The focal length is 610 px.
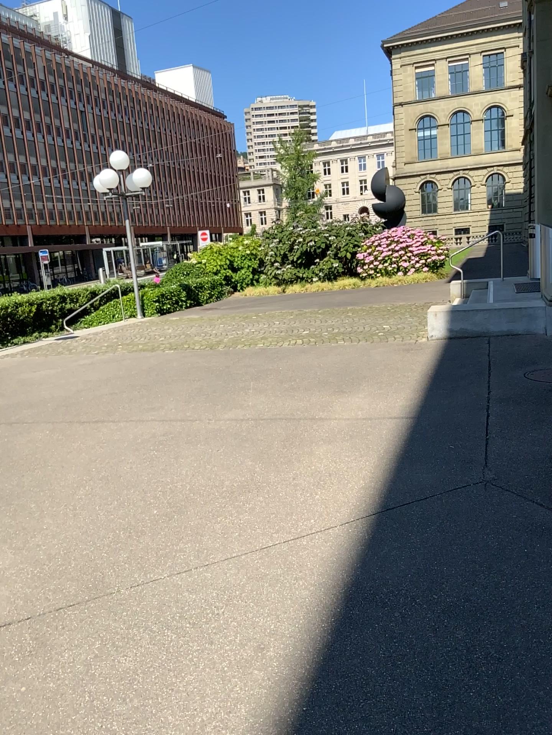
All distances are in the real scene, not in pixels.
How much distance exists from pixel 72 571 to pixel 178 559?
0.53 meters

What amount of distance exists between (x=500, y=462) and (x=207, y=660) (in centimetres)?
240

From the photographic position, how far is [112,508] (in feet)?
12.4

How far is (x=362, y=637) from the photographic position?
238 cm

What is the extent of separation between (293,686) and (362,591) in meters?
0.63

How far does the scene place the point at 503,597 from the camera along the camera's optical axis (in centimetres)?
253

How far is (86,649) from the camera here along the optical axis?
246 cm

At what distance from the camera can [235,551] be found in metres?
3.13

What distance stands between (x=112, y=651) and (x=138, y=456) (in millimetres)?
2407

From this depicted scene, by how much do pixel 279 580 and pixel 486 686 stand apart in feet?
3.41

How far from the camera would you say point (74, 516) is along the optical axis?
12.2 feet

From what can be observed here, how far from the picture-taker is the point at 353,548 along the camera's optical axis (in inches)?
120

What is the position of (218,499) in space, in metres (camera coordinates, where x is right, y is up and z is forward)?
(-0.35, -0.87, 3.80)

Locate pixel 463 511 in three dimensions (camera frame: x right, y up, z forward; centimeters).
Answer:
(102, -82, 333)

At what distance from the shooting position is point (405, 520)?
3.29 m

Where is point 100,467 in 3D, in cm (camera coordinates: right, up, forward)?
(-130, -81, 457)

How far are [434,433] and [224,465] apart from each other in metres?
1.59

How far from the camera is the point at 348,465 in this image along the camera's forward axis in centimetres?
418
